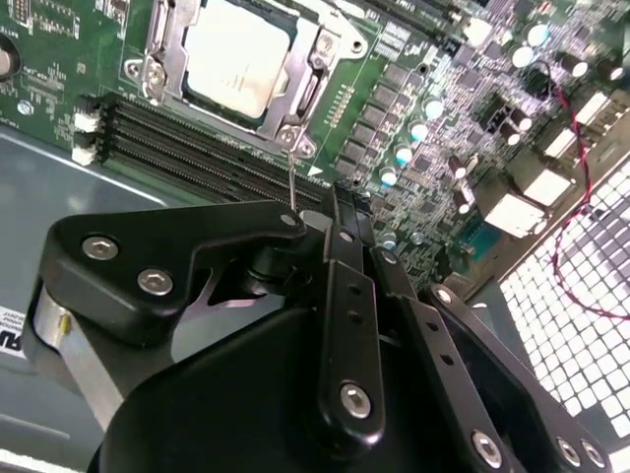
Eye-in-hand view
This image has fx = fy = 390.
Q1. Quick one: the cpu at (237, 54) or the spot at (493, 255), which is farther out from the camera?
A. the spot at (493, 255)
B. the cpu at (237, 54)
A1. A

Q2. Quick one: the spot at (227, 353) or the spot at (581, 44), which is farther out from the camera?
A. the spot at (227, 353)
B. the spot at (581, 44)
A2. B

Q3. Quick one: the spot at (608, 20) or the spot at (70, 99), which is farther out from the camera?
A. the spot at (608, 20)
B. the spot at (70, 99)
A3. B

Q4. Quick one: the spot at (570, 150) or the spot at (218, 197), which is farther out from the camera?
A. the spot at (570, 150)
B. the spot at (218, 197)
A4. B

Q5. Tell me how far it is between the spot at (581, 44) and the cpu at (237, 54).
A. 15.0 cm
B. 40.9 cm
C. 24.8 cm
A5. A

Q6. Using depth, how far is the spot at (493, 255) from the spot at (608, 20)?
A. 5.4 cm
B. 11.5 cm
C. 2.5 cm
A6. B

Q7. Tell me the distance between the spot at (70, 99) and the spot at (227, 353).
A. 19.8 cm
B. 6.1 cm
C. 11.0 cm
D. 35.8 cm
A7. A

